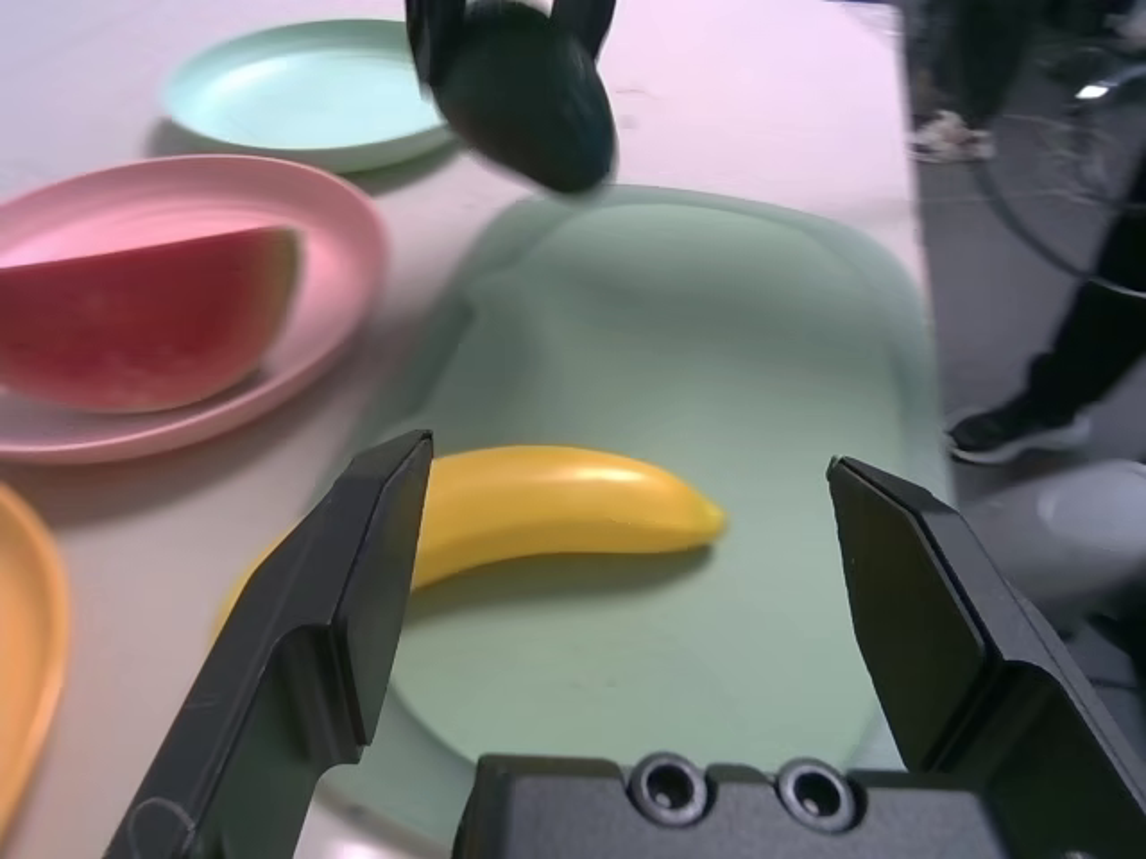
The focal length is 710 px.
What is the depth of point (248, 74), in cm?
45.5
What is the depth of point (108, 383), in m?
0.24
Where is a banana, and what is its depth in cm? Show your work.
Position in the image: (539, 509)
Edge pixels: (555, 445), (570, 554)
Size in the image = √((570 - 555)² + (554 - 445)²) = 110 px
Actual size ≈ 3.4 cm
Distance from the camera = focal length × actual size / size in the image = 710 × 3.4 / 110 = 21.9 cm
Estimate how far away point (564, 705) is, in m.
0.20
